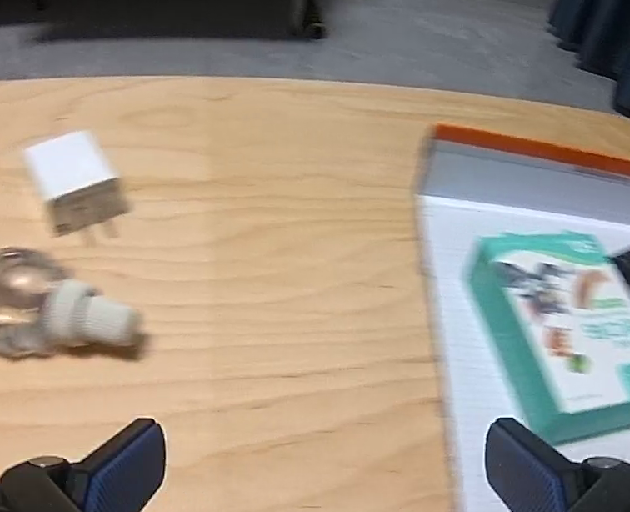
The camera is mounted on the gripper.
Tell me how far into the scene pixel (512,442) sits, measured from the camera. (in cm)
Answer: 12.6 cm
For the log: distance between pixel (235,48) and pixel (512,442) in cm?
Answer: 119.7 cm
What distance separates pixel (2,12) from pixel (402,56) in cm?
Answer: 92.5 cm
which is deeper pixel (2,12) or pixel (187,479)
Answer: pixel (2,12)
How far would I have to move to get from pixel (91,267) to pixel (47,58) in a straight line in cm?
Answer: 102.2 cm
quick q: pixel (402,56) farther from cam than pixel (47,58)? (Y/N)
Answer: Y
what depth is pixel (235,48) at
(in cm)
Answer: 121.2 cm
